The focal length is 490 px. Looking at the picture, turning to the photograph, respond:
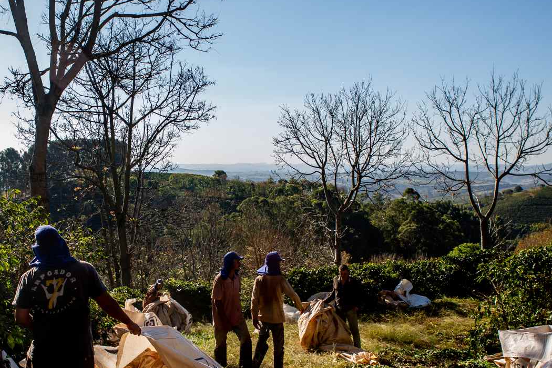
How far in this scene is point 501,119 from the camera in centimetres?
2263

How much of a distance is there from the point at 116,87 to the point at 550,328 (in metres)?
13.6

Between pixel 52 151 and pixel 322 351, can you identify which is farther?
pixel 52 151

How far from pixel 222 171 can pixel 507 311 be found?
32760 millimetres

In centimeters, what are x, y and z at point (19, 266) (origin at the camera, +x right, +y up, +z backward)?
(-338, -109, -618)

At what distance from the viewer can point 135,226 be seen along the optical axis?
1812 cm

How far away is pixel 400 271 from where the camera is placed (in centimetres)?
1634

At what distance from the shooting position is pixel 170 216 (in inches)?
761

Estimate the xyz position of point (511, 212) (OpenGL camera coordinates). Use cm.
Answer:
(1952, -252, -4286)

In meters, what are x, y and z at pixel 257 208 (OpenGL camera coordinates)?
(-1.07, -1.42, -27.73)

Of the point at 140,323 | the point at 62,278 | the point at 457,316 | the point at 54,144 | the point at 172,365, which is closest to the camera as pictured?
the point at 62,278

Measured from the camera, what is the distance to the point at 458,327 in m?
11.4

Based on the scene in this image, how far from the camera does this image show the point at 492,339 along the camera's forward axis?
8.27 m

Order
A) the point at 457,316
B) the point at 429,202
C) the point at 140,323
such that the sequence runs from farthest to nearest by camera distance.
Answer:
the point at 429,202 > the point at 457,316 > the point at 140,323

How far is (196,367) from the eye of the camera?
393cm

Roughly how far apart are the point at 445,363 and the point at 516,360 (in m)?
2.44

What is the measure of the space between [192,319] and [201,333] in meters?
3.93

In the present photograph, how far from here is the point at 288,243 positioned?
23.7 meters

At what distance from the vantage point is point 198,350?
4303 mm

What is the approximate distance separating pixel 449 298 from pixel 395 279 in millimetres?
1679

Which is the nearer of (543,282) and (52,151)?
(543,282)

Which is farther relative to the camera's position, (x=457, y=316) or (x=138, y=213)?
(x=138, y=213)

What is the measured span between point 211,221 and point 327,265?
8.74 m
